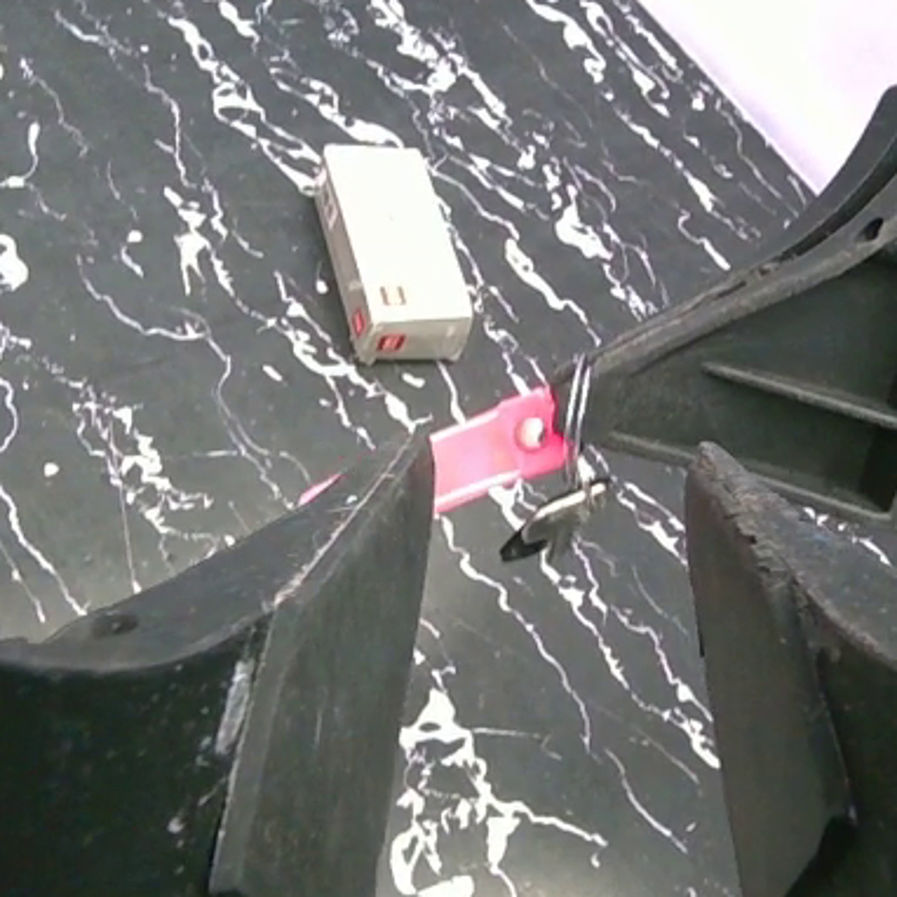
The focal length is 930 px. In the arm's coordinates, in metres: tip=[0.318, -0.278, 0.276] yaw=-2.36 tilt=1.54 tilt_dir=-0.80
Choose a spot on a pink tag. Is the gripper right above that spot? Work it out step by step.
Pink tag: at (501, 447)
Where the gripper would land: (248, 794)
Gap right in the picture: about 0.013 m
Gap up in the picture: about 0.038 m
Picture right, in the arm's axes = (cos(yaw), sin(yaw)) = (cos(-2.36), sin(-2.36)) = (-0.710, -0.704)
Picture up, in the arm's axes = (-sin(yaw), cos(yaw)) = (0.704, -0.710)
Move = gap right * picture right + gap up * picture up = 0.013 * (-0.710, -0.704) + 0.038 * (0.704, -0.710) = (0.018, -0.036) m
Goal = tip + move = (0.318, -0.278) + (0.018, -0.036) = (0.336, -0.314) m
Distance to move = sqrt(0.018^2 + (-0.036)^2) = 0.040 m
Lined up (within 0.02 m)? 0.040 >= 0.02, so no
